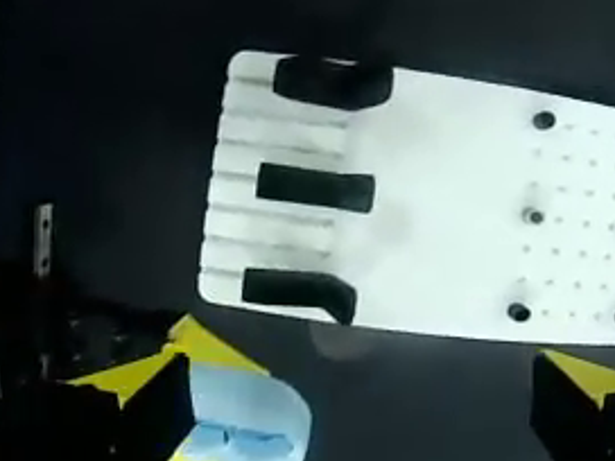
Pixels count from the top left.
Question: From where the camera is, is the point at 602,114 the more distant one compared to the case near 240,425? Yes or no?
Answer: Yes

Question: Determine whether the point at 455,276 is located at a distance greater than 0.1 meters from the camera. Yes or no?
Answer: Yes

Question: Range to the point at 527,168? Measure in m.
Answer: ~0.268 meters

